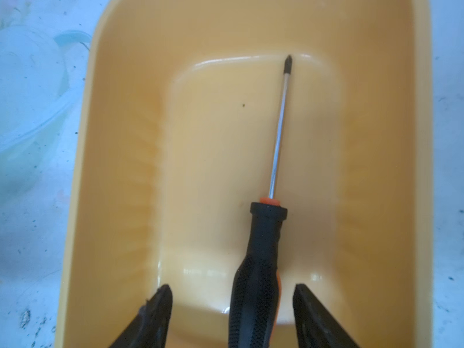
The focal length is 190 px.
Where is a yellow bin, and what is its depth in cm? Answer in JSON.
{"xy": [181, 110], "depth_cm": 16.4}
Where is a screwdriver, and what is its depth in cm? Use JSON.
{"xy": [256, 283], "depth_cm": 11.3}
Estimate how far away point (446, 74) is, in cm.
12.7
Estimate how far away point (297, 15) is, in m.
0.119
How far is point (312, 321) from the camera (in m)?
0.072
